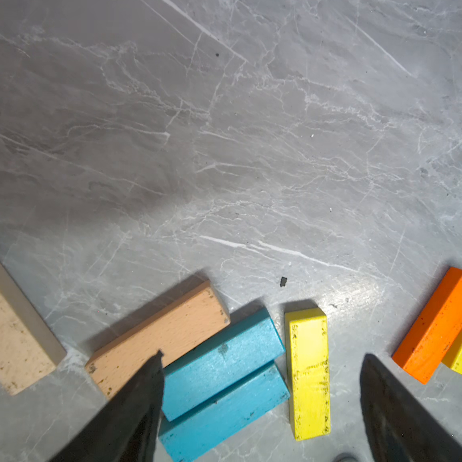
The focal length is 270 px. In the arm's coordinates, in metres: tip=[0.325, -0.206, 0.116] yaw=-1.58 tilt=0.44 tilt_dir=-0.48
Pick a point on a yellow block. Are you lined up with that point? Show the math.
Yellow block: pixel (307, 373)
Where the gripper would land: (236, 281)
Error right in the picture ≈ 0.051 m
Error up in the picture ≈ -0.065 m
Picture right, in the arm's axes = (cos(yaw), sin(yaw)) = (cos(-1.58), sin(-1.58)) = (-0.009, -1.000)
Picture up, in the arm's axes = (-sin(yaw), cos(yaw)) = (1.000, -0.009)
Move = error right · picture right + error up · picture up = 0.051 · (-0.009, -1.000) + (-0.065) · (1.000, -0.009) = (-0.065, -0.050) m
Goal = tip + move = (0.325, -0.206) + (-0.065, -0.050) = (0.260, -0.256) m
Distance to move = √((-0.065)² + (-0.050)²) = 0.082 m
Lined up (within 0.02 m)? 0.082 ≥ 0.02, so no
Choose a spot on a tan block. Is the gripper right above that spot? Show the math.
Tan block: pixel (159, 335)
Where the gripper would land: (236, 281)
Error right in the picture ≈ -0.051 m
Error up in the picture ≈ -0.025 m
Picture right, in the arm's axes = (cos(yaw), sin(yaw)) = (cos(-1.58), sin(-1.58)) = (-0.009, -1.000)
Picture up, in the arm's axes = (-sin(yaw), cos(yaw)) = (1.000, -0.009)
Move = error right · picture right + error up · picture up = -0.051 · (-0.009, -1.000) + (-0.025) · (1.000, -0.009) = (-0.025, 0.051) m
Goal = tip + move = (0.325, -0.206) + (-0.025, 0.051) = (0.300, -0.155) m
Distance to move = √((-0.025)² + 0.051²) = 0.057 m
Lined up (within 0.02 m)? 0.057 ≥ 0.02, so no
